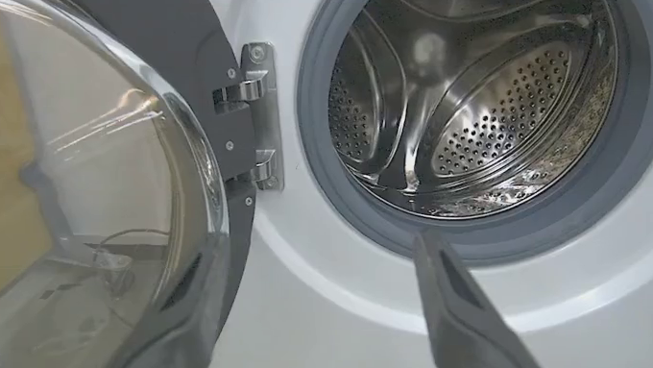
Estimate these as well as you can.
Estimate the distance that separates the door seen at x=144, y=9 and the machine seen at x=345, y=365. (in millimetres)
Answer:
420 millimetres.
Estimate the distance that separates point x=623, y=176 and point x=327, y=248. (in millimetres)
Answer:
296 millimetres.
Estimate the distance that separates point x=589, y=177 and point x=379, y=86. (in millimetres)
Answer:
408 millimetres.
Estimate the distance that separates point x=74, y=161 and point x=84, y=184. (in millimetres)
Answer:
15 millimetres.
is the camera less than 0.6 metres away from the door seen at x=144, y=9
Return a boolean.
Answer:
True
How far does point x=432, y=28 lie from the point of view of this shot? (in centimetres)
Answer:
75.3 centimetres.
